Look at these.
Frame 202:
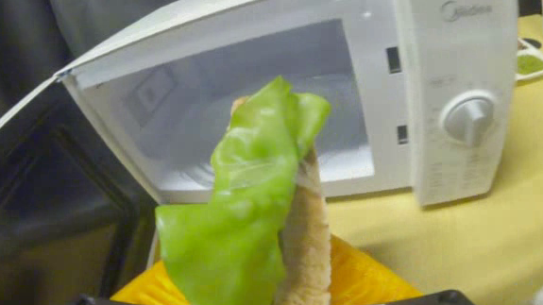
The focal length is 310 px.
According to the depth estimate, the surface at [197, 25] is 188 millimetres from the camera.
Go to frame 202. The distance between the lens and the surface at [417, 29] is 168 millimetres.
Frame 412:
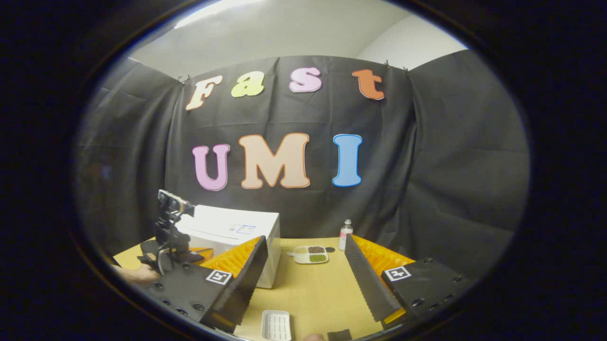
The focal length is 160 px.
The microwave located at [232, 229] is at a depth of 438 millimetres.
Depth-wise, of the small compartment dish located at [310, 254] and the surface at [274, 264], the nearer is the surface at [274, 264].
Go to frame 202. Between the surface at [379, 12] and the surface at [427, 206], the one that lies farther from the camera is the surface at [427, 206].
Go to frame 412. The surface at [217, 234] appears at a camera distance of 385 millimetres.
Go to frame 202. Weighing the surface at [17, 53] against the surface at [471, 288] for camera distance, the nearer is the surface at [471, 288].
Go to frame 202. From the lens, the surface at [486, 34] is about 155 millimetres away.
